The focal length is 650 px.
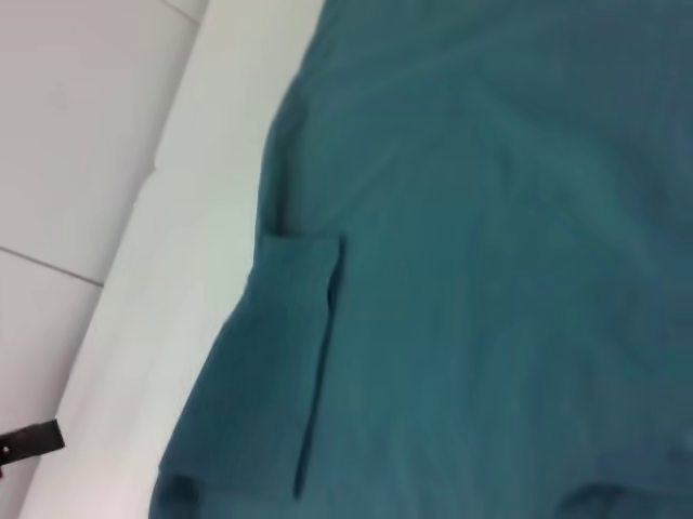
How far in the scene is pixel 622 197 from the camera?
324 millimetres

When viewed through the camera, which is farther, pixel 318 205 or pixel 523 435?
pixel 318 205

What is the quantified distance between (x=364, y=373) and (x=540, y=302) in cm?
12.9

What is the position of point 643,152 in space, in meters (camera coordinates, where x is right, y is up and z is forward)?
(0.143, 0.054, 0.327)

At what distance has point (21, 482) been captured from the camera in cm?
76.2

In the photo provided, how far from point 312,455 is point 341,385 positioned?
0.05 metres

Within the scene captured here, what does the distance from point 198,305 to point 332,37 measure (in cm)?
28.2

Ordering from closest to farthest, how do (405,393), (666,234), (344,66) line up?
(666,234) → (405,393) → (344,66)

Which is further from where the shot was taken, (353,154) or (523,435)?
(353,154)

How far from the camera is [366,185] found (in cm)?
48.8

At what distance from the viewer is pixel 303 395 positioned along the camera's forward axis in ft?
1.46

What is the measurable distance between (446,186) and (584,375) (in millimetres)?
163

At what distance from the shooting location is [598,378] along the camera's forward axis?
0.30m

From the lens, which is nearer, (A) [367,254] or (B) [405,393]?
(B) [405,393]

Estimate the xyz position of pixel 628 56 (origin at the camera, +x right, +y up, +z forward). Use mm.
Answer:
(149, 111, 358)

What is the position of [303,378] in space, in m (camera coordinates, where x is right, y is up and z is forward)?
(-0.034, -0.080, 0.450)

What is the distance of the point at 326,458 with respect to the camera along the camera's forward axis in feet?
1.35

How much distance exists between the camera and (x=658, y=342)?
284 millimetres

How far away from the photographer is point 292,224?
54.4 cm

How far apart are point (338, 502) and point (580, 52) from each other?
30.0cm

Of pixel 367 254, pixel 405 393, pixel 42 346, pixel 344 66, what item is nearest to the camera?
pixel 405 393

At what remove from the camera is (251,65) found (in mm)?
736

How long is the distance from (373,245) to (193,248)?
0.28 metres
